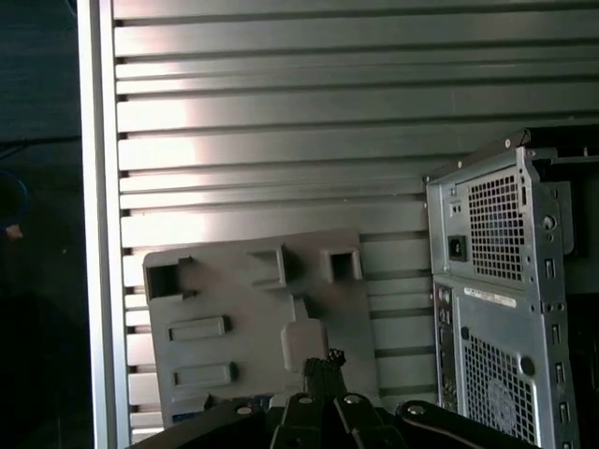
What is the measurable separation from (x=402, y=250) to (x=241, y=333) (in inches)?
7.25

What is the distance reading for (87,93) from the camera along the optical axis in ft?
1.24

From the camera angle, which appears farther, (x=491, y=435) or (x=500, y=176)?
(x=500, y=176)

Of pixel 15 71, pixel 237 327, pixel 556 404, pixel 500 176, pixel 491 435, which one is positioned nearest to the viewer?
pixel 491 435

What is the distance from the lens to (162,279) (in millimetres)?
351

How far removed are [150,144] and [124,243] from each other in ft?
0.34

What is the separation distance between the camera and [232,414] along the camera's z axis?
4.06 inches

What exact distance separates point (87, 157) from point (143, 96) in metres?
0.09

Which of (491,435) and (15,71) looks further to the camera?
(15,71)

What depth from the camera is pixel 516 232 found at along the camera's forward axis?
25.4 centimetres

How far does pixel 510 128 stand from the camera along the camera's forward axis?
1.278 feet

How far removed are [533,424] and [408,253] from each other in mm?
187

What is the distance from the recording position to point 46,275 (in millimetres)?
1160

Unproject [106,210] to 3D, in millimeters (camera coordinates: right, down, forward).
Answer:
(-198, -20, 381)

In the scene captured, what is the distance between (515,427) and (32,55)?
157.5 cm

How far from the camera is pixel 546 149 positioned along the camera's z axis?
0.716ft

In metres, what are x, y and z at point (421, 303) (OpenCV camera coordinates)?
(0.127, 0.076, 0.381)

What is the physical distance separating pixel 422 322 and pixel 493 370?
0.12 meters

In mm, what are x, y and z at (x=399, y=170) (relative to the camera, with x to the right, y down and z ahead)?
(105, -61, 385)

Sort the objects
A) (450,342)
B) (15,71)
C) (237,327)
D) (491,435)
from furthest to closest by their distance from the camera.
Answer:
(15,71) > (237,327) > (450,342) > (491,435)

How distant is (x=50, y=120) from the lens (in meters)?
1.20

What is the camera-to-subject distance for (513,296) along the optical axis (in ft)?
0.78

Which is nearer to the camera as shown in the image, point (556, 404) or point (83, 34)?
point (556, 404)
